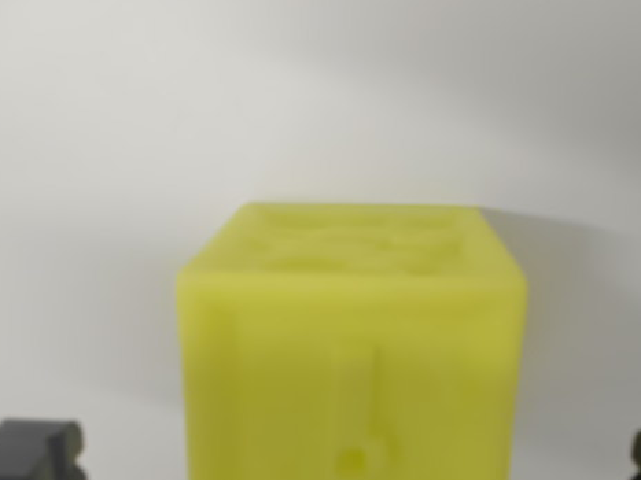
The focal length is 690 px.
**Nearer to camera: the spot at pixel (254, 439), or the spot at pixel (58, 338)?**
The spot at pixel (254, 439).

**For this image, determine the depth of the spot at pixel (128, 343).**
Approximately 16.8 centimetres.

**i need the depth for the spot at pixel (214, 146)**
Approximately 15.5 centimetres.

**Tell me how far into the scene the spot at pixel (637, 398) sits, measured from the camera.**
Approximately 16.3 centimetres.

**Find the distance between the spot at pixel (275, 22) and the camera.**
Approximately 14.8 centimetres.

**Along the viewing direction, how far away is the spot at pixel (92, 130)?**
Approximately 15.7 centimetres.

